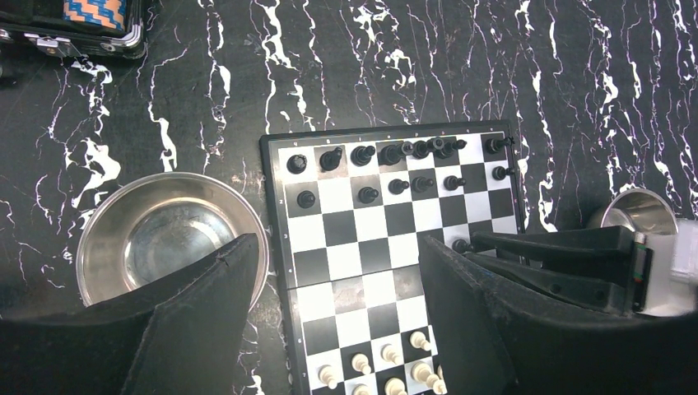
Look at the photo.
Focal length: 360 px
Q: If I flick the steel bowl at pixel <175, 214> sideways toward whichever left-or-right border of the image is farthest, does it go right or left?
A: Right.
Q: Suppose the picture is rotated 270 degrees counterclockwise. Is the steel bowl at pixel <175, 214> then in the bottom or top half?
A: Top.
